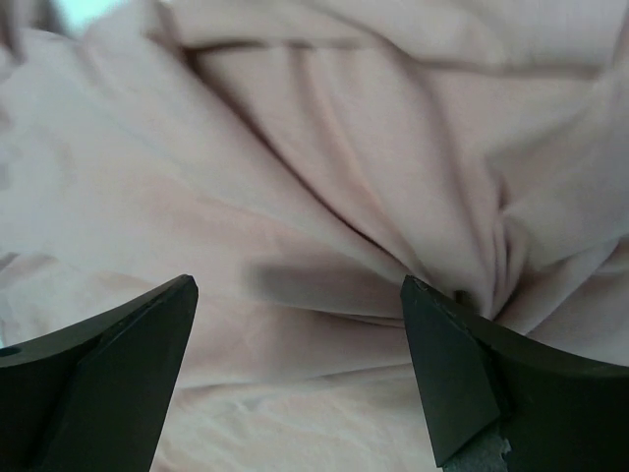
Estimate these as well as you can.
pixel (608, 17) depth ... 10.9 cm
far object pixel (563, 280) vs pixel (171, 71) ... pixel (171, 71)
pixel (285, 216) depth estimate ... 17.6 cm
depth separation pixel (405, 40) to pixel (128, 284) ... 12.8 cm
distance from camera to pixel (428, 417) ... 11.7 cm
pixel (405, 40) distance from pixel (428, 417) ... 12.2 cm
